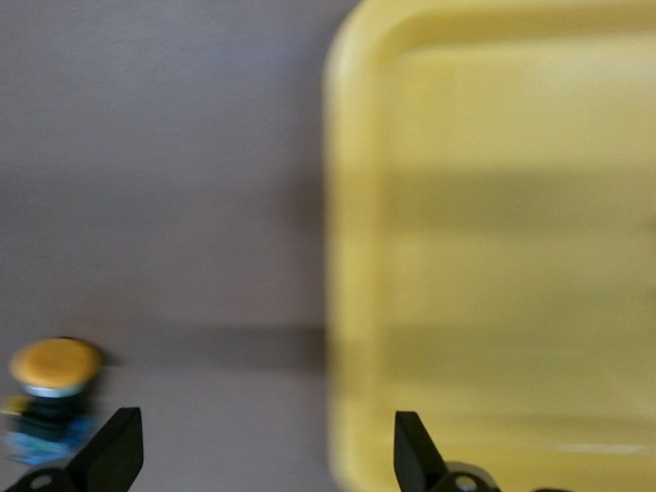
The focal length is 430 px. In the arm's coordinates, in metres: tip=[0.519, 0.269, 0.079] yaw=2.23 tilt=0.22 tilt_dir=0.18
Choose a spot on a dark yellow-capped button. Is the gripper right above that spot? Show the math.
Dark yellow-capped button: pixel (64, 362)
Going straight down, the gripper lands at: (295, 326)
Offset right in the image ≈ -0.130 m
Offset up in the image ≈ -0.021 m
Image right, in the arm's axes = (cos(yaw), sin(yaw)) = (cos(2.23), sin(2.23)) = (-0.612, 0.790)
Image up, in the arm's axes = (-sin(yaw), cos(yaw)) = (-0.790, -0.612)
Move = offset right * image right + offset up * image up = -0.130 * (-0.612, 0.790) + (-0.021) * (-0.790, -0.612) = (0.096, -0.090) m
Target = tip + move = (0.519, 0.269) + (0.096, -0.090) = (0.615, 0.179) m
Distance to move = sqrt(0.096^2 + (-0.090)^2) = 0.132 m
Lined up (within 0.02 m)? 0.132 >= 0.02, so no
